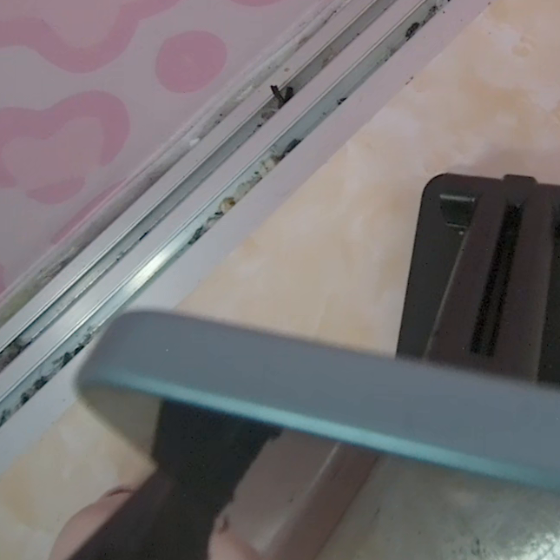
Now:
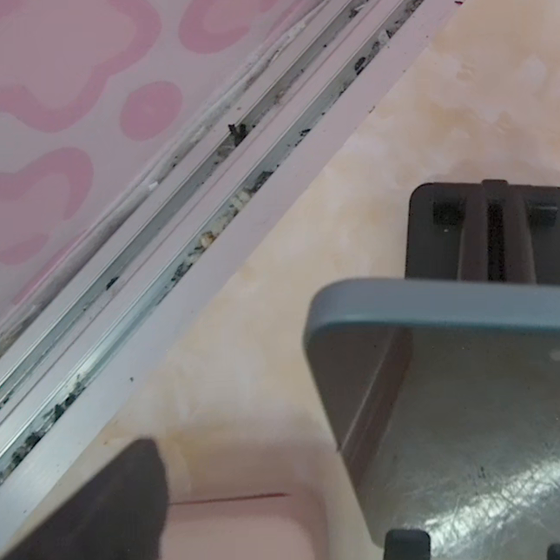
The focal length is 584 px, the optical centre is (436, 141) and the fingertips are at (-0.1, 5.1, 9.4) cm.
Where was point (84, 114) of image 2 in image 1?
[114, 57]
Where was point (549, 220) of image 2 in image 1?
out of view
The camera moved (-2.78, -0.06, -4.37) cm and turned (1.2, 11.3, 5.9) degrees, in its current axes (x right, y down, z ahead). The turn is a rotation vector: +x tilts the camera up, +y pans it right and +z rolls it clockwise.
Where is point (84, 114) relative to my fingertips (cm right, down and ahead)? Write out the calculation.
In image 1: (114, 57)
Lens distortion: small
Corrected for the turn = (114, 57) rotated by (-1.2, -11.3, -5.9) degrees = (-64, 103)
Parallax in x = -64 − 84 = -148 px
Pixels from centre = -64 − 436 = -500 px
Depth = (focal length × move right − pixels from centre × move ahead) / parallax = (584 × (-2.78) − (-500) × (-4.37)) / (-148) = (-1623.52 − 2185) / (-148) = -3808.52 / (-148) = 25.7 cm
Right of the camera = (x − centre x) × depth / focal length = (84 − 436) × 25.7 / 584 = -15.5 cm
Down from the camera = (y − centre y) × depth / focal length = (114 − 141) × 25.7 / 584 = -1.2 cm
Offset = (right, down, depth) − fingertips = (-15.5, -1.2, 25.7) − (-0.1, 5.1, 9.4) = (-15.4, -6.3, 16.3) cm
Would the fingertips close on that exact spot? no
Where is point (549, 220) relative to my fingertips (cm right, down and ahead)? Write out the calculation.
In image 1: out of view, so can't triangulate
Estimated depth ≈ 22.3 cm
Right of the camera ≈ 4.3 cm
Down from the camera ≈ 2.8 cm
Offset = (right, down, depth) − fingertips = (4.3, 2.8, 22.3) − (-0.1, 5.1, 9.4) = (4.4, -2.3, 12.9) cm
Would the fingertips close on that exact spot? no
